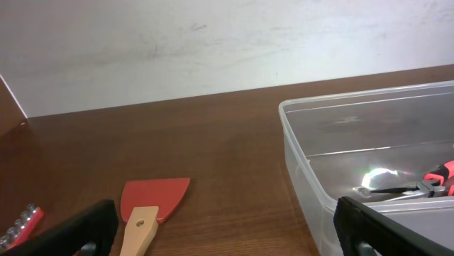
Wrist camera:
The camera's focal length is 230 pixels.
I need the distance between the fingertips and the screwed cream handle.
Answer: 22 cm
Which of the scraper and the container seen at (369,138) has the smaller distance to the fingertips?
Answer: the scraper
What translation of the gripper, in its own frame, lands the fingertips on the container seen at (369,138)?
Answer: 22 cm right, 10 cm down, 24 cm forward
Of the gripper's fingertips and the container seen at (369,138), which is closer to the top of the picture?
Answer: the container seen at (369,138)
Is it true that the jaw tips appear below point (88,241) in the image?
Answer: no
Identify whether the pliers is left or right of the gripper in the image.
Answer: right
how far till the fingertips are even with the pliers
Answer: 14 cm
